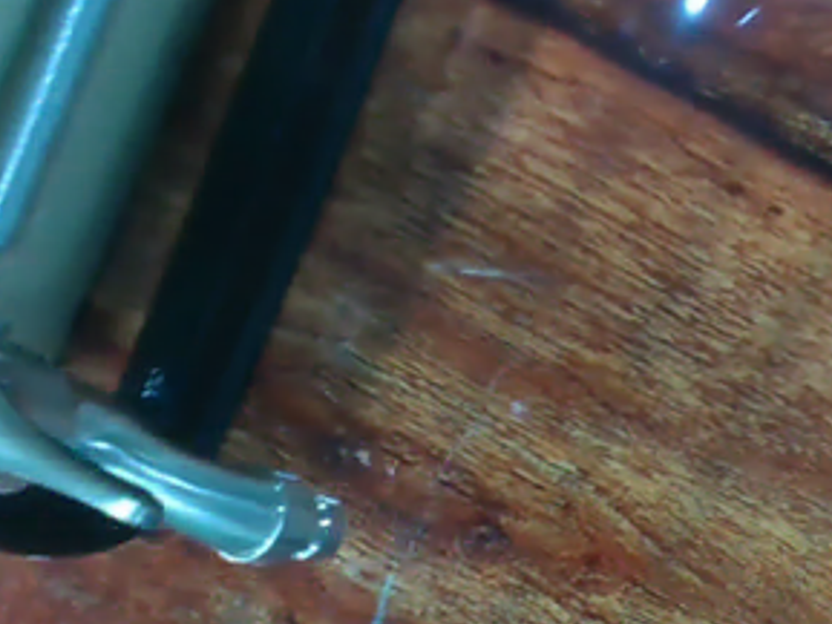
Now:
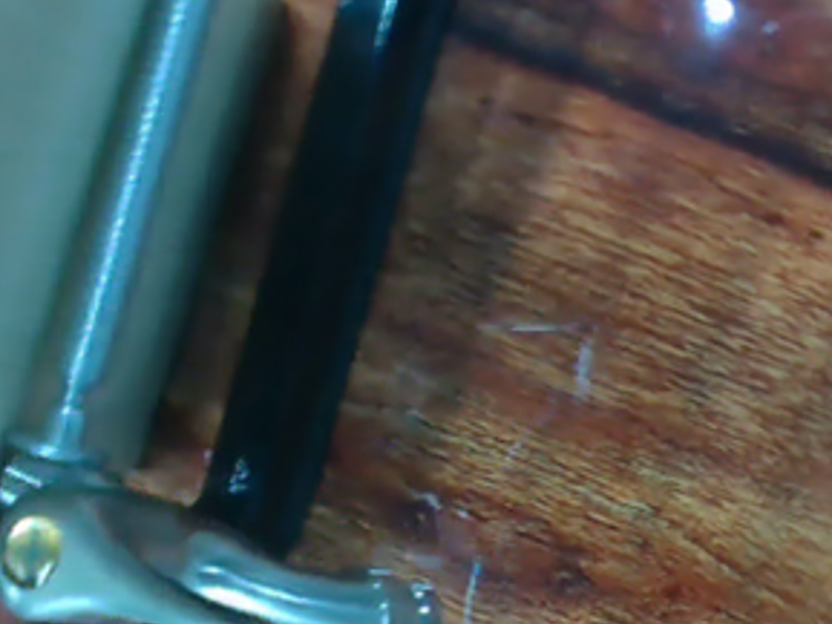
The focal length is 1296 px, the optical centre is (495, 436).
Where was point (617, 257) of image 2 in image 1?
[573, 209]
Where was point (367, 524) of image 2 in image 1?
[286, 455]
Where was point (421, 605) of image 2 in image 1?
[323, 517]
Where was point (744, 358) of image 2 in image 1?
[690, 327]
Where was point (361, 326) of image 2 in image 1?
[302, 248]
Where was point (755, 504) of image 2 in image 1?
[685, 479]
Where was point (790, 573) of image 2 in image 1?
[712, 553]
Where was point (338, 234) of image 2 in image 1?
[286, 144]
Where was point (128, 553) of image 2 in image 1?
[10, 407]
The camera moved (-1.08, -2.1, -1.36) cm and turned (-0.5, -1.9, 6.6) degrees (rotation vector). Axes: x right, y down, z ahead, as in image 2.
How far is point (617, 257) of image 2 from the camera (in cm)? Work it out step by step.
In image 1: (573, 209)
Lens distortion: small
Corrected for the turn = (573, 209) rotated by (0.5, 1.9, -6.6) degrees = (589, 187)
Parallax in y = 187 − 257 = -70 px
Pixels from centre = 187 − 436 = -249 px
Depth = (focal length × move down − pixels from centre × move ahead) ÷ parallax = (1296 × (-2.1) − (-249) × (-1.36)) ÷ (-70) = (-2721.6 − 338.64) ÷ (-70) = -3060.24 ÷ (-70) = 43.7 cm
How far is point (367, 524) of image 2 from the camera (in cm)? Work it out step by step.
In image 1: (286, 455)
Lens distortion: small
Corrected for the turn = (286, 455) rotated by (0.5, 1.9, -6.6) degrees = (333, 465)
Parallax in y = 465 − 524 = -59 px
Pixels from centre = 465 − 436 = 29 px
Depth = (focal length × move down − pixels from centre × move ahead) ÷ parallax = (1296 × (-2.1) − 29 × (-1.36)) ÷ (-59) = (-2721.6 − (-39.44)) ÷ (-59) = -2682.16 ÷ (-59) = 45.5 cm
